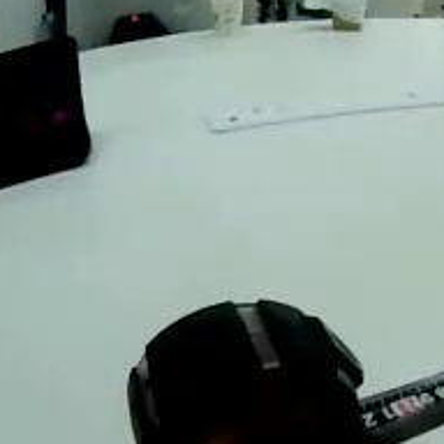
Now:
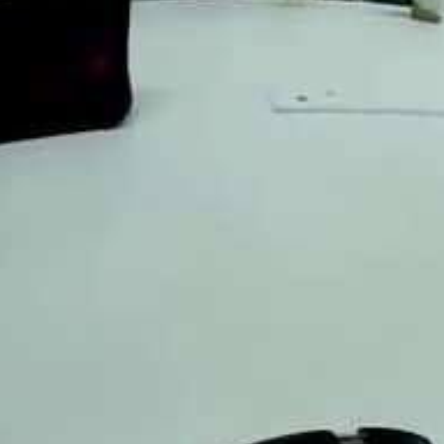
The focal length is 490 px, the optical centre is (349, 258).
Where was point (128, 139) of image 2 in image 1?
[94, 175]
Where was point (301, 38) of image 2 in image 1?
[236, 63]
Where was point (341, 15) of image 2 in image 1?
[269, 36]
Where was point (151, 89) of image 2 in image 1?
[107, 129]
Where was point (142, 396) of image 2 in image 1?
[127, 352]
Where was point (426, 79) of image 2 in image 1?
[344, 84]
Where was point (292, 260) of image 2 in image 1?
[232, 243]
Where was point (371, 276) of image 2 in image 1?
[294, 245]
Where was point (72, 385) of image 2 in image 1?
[75, 353]
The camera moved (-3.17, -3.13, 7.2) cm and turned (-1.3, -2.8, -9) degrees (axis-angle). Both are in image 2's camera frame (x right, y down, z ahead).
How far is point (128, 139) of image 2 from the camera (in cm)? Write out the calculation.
In image 1: (94, 175)
Lens distortion: too large to triangulate
Estimated depth ≈ 36.1 cm
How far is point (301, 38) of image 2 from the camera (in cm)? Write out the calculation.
In image 1: (236, 63)
Lens distortion: too large to triangulate
Estimated depth ≈ 65.4 cm
